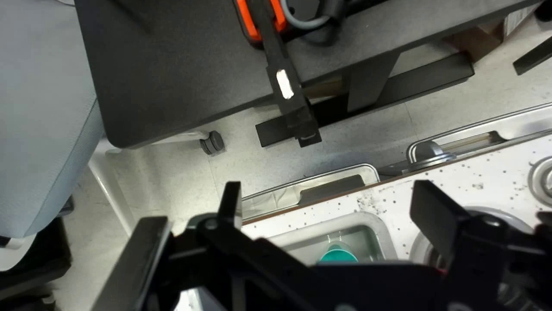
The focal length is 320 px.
How far apart, point to point, are pixel column 35, row 290 and pixel column 321, row 159?
[A] 44.2 inches
[B] 203.5 inches
[C] 20.6 inches
[D] 94.9 inches
A
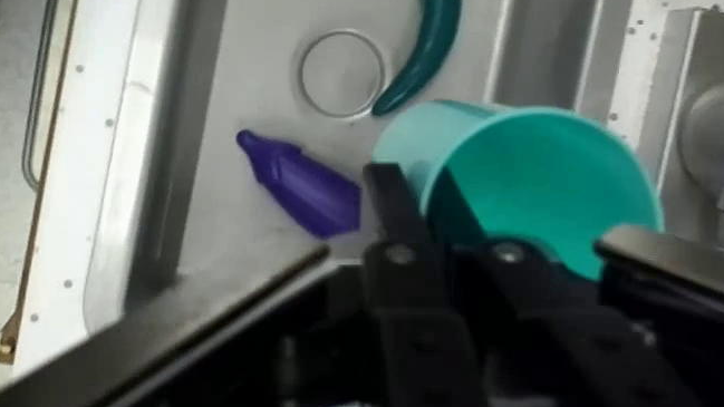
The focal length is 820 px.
How far apart, point to point, are pixel column 312, row 149 and pixel column 697, row 239?
[A] 20.9 inches
[B] 6.2 inches
[C] 11.3 inches
B
